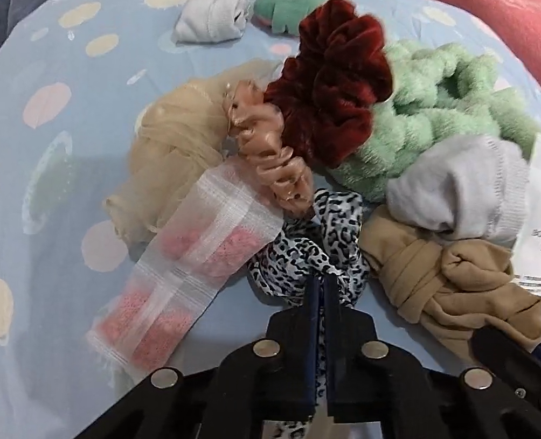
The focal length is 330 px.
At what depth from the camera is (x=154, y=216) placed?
13.5 centimetres

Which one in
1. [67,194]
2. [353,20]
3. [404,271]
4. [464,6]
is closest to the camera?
[353,20]

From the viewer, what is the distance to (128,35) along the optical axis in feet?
0.820

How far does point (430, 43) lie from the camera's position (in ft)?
0.944

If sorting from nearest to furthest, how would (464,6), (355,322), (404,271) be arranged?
1. (355,322)
2. (404,271)
3. (464,6)

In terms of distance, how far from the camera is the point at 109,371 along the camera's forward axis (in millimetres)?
136

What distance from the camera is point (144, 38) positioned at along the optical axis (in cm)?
24.8

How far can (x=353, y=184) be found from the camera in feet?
0.584

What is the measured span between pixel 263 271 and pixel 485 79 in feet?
0.633

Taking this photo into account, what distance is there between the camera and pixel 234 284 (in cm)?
16.3

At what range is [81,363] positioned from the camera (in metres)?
0.136

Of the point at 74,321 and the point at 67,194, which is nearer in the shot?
the point at 74,321

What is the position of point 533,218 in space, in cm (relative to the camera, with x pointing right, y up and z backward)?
(14.8, -0.2, -14.5)

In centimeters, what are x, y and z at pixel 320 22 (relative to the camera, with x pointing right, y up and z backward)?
(2.1, 9.1, -13.3)

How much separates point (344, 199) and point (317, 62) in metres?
0.066

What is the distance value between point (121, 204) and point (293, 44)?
0.669 ft

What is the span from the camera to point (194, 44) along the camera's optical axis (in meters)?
0.245

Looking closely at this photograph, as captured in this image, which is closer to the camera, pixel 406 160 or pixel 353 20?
pixel 353 20

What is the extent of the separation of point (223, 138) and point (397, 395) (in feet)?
0.383

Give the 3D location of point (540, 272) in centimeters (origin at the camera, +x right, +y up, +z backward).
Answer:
(16.2, -3.6, -15.1)

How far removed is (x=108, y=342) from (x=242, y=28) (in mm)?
251

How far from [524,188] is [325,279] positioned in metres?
0.112
